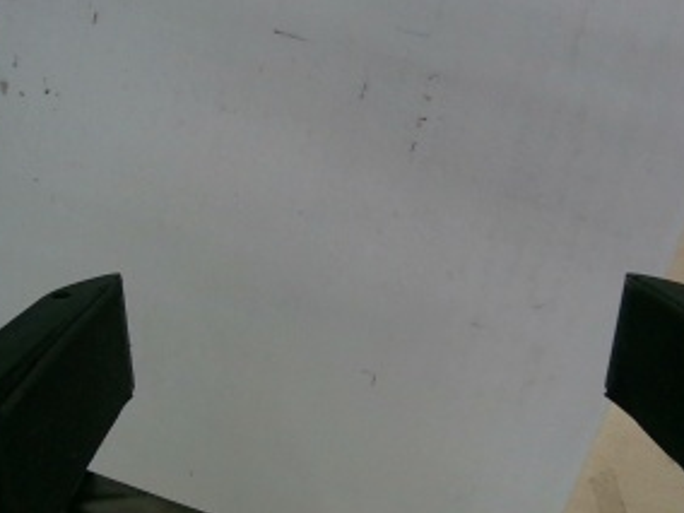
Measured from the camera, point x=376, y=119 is twenty-three centimetres away.
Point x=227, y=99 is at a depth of twenty-three centimetres.
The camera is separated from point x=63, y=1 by twenty-three centimetres.
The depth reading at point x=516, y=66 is twenty-two centimetres.
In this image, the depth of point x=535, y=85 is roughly twenty-two centimetres.
